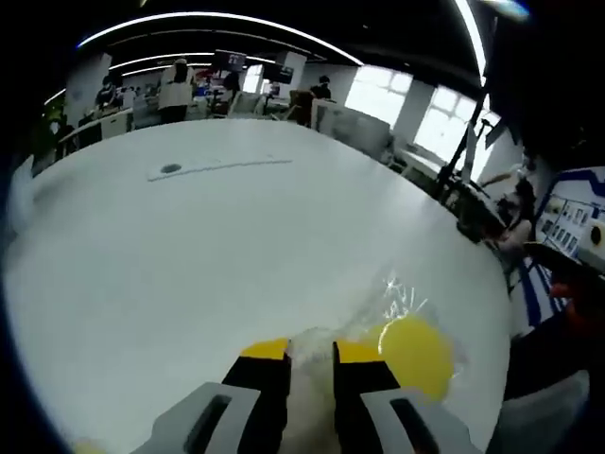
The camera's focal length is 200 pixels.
Operator: Between the round yellow silicone block seen at [413, 355] and the spot at [361, 309], what's the distance?
Robot: about 7.0 cm
Operator: quick q: the small dark disc seen at [170, 168] farther from cam than the round yellow silicone block seen at [413, 355]? Write 1 for yes and 0 for no.
Robot: 1
Operator: From where this photo was taken, how far away is the large white table seen at [236, 246]?
Robot: about 18.3 cm
Operator: Give me the depth of the spot at [361, 309].
Robot: about 17.2 cm
Operator: From where the camera stands, is the spot at [170, 212] or the spot at [235, 119] closer?
Robot: the spot at [170, 212]
Operator: Estimate how far from the lens the spot at [341, 140] is.
Robot: about 91.0 cm
Operator: Depth check: which is nearer the camera, the spot at [458, 136] or the spot at [194, 349]?
Robot: the spot at [194, 349]
Operator: distance camera the spot at [285, 199]
Robot: about 27.5 cm
